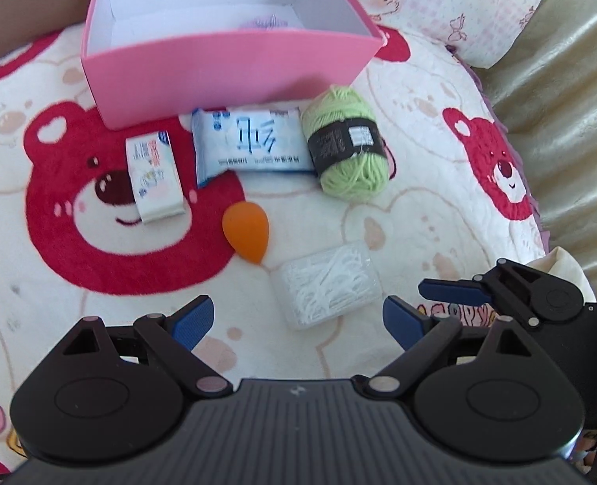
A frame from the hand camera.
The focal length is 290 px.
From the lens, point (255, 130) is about 27.6 cm away.
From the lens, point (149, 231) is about 23.7 cm away.
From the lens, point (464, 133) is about 41.1 cm away.
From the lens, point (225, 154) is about 25.7 cm away.
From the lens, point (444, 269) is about 32.4 cm away.
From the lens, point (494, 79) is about 64.7 cm away.
